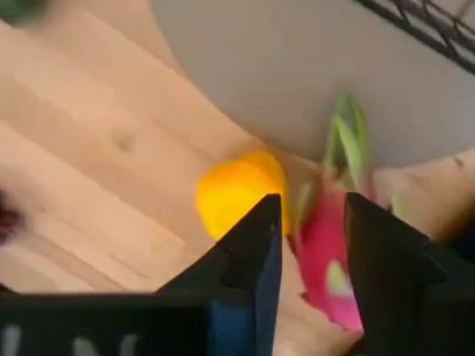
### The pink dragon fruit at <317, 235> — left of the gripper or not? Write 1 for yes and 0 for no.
0

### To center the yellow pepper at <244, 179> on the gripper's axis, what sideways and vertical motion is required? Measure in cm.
left 3.4, down 5.1

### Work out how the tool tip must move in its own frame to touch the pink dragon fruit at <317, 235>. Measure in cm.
right 1.3, down 8.1, forward 10.9

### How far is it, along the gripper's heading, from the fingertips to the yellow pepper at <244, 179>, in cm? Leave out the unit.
12.7

